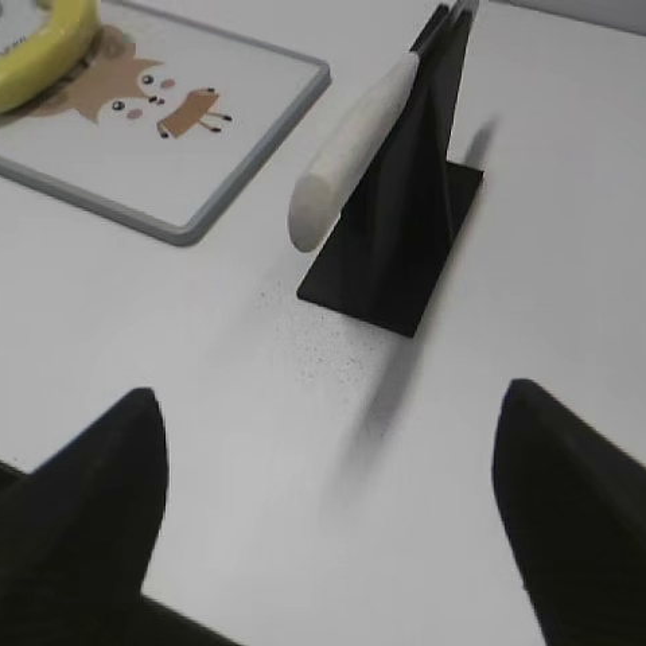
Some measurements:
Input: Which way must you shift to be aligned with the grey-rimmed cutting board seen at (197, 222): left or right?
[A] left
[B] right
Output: A
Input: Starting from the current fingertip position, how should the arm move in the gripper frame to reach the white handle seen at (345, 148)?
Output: 0.008m right, then 0.016m up, then 0.175m forward
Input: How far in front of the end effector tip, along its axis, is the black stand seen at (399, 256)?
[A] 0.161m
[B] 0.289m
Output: B
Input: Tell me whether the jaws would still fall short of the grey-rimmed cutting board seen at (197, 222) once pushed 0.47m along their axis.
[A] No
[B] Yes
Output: A
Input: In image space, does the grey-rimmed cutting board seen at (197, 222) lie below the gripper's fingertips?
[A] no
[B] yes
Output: A
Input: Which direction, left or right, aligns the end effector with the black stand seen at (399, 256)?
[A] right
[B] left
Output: A
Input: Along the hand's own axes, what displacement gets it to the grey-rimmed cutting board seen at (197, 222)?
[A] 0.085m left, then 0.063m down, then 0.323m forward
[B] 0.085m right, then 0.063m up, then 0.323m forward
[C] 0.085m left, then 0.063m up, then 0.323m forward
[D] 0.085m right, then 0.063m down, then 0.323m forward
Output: A
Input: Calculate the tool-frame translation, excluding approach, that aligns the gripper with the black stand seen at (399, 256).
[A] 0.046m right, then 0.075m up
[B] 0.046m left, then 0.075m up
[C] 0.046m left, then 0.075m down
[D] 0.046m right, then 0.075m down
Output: D
